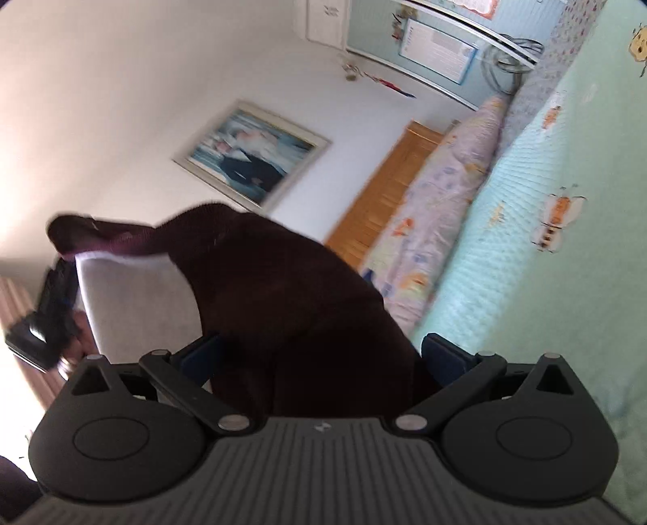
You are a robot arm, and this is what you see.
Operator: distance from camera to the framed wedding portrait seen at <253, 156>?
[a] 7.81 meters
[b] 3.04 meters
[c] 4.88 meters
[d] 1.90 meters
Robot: d
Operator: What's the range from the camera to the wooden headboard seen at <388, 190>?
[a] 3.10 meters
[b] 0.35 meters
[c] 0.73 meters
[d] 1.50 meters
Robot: d
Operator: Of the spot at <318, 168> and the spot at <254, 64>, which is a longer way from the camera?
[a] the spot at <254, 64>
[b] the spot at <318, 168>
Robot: a
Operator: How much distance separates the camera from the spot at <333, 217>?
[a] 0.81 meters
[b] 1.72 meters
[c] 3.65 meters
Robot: b
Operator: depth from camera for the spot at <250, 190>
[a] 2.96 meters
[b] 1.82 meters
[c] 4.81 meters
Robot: b
